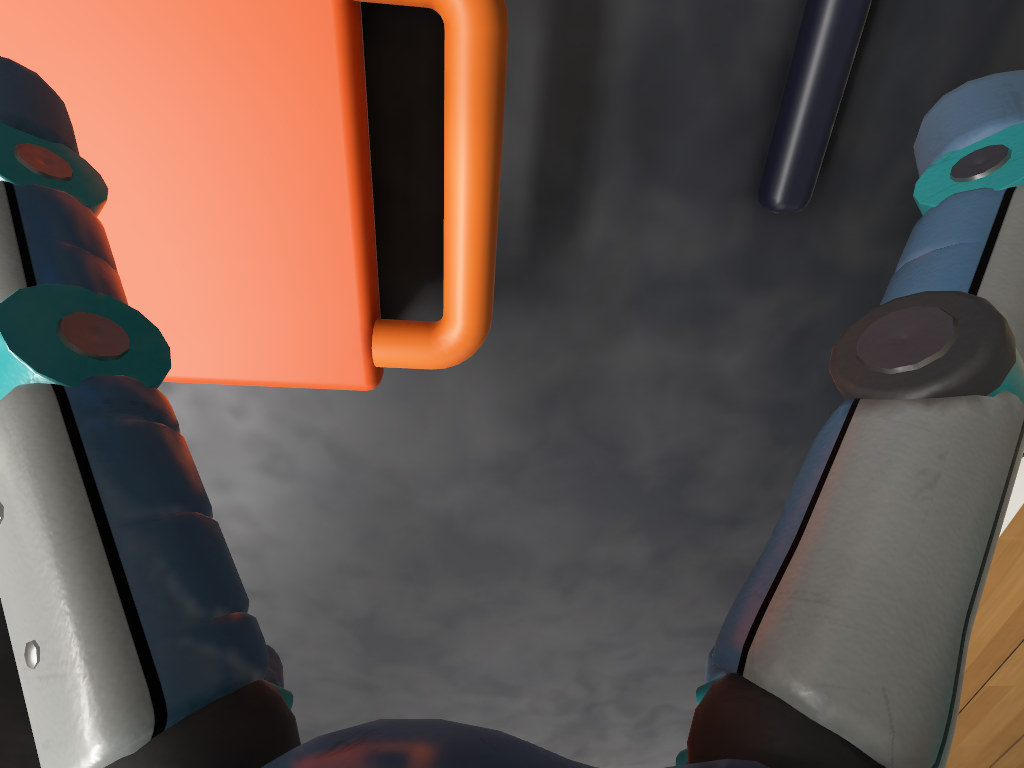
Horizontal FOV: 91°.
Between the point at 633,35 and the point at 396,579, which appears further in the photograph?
the point at 396,579

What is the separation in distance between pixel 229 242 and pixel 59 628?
134mm

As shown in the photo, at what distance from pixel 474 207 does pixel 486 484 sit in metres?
0.150

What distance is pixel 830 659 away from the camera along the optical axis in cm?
3.9

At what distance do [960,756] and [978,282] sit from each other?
11.207 ft

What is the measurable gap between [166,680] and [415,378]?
184 mm

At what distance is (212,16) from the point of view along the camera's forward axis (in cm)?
12.1

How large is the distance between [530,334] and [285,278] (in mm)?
97

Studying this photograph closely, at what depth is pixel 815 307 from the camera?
21.0 centimetres

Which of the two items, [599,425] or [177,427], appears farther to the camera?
[599,425]

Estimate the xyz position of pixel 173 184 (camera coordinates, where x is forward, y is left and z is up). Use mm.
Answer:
(140, 94, 55)

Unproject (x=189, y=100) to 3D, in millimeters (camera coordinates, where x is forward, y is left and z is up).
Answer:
(130, 83, 73)

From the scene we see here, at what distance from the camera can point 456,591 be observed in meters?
0.293

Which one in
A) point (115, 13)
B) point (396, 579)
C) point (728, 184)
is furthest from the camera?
point (396, 579)

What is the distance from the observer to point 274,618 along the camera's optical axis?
30.0 cm

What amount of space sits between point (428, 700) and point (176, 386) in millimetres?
270

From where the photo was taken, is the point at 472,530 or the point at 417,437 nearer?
the point at 417,437

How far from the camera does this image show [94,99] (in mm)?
129

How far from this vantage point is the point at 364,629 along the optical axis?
308mm

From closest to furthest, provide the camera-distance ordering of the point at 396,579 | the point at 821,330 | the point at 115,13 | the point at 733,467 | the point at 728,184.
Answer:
1. the point at 115,13
2. the point at 728,184
3. the point at 821,330
4. the point at 733,467
5. the point at 396,579

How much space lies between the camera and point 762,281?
0.203 metres

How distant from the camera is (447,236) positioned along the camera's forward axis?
147 mm

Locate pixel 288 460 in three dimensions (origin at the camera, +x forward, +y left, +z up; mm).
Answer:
(241, 107, -37)
